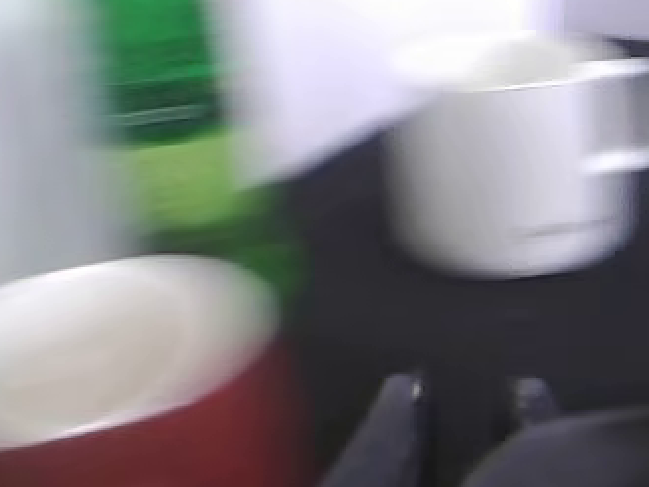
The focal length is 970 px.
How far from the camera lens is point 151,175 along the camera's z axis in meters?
0.34

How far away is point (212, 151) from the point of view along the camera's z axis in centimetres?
34.5

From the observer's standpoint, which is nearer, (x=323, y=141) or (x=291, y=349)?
(x=291, y=349)

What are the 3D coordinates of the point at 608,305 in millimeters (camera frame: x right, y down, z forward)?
(118, 26, 399)

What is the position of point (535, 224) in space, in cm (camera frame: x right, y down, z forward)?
(9.2, -0.8, 41.9)

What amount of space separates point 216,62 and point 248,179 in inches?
1.93

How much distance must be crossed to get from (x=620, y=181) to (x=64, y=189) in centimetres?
27.5

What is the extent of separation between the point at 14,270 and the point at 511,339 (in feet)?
0.65

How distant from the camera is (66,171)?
413 mm

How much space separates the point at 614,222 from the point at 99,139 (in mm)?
235

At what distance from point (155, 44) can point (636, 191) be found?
0.28m

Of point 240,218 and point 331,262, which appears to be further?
point 331,262

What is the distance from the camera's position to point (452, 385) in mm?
365

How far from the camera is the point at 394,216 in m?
0.49

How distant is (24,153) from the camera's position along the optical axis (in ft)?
1.30

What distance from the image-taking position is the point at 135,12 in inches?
12.31

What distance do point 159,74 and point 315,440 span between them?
13.5 cm

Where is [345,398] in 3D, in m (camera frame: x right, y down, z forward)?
(0.008, 0.057, 0.364)

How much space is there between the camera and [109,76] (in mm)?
322

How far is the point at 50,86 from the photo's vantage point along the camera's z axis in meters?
0.40
